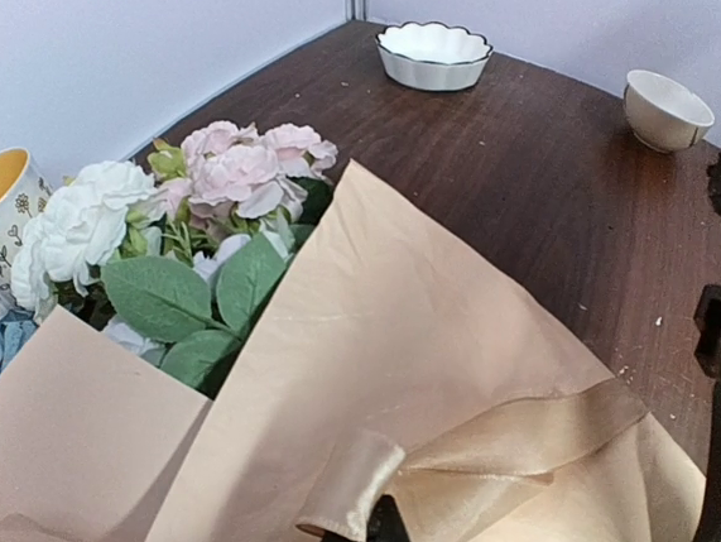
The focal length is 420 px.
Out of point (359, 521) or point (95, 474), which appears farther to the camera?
point (95, 474)

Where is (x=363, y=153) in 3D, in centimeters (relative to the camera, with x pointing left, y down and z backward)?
(-0.2, -10.9, -38.6)

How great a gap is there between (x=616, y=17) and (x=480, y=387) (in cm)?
58.7

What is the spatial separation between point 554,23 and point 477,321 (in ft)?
1.836

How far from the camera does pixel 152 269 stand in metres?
0.168

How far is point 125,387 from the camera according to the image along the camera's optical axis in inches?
5.53

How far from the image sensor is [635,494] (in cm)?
12.7

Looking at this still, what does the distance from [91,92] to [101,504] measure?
0.407m

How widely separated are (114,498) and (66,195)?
142mm

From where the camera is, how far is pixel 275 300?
0.561 feet

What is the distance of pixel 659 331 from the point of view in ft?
0.857

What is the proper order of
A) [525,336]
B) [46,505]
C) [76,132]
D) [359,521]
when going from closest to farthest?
[359,521] < [46,505] < [525,336] < [76,132]

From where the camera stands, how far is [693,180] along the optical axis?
1.231 feet

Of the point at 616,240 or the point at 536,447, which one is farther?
the point at 616,240

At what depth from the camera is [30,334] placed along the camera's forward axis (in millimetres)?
178

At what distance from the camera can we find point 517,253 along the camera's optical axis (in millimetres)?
308

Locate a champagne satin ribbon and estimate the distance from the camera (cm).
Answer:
[514,454], 12.9 cm

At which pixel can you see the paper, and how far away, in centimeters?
[363, 332], 17.3 centimeters

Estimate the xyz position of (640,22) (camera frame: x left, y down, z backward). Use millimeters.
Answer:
(-385, -351, -433)
